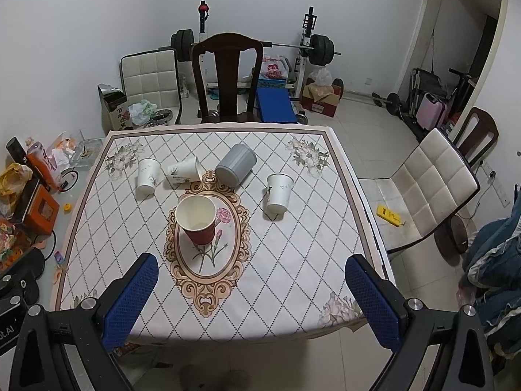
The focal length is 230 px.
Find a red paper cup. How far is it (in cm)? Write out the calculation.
Pixel: (197, 217)
Endpoints: (177, 221), (215, 220)
Span in pixels = sqrt((215 - 177)^2 + (221 - 220)^2) = 38 px
Actual span: about 8.3 cm
Depth = focal length * actual span / span in pixels = 230 * 8.3 / 38 = 50.2 cm
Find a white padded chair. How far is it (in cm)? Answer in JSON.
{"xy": [431, 184], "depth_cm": 85.1}
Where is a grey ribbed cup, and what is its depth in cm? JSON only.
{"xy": [236, 164], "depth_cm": 60.5}
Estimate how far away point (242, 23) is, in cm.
188.8
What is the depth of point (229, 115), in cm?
144.3
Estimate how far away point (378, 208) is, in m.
1.007
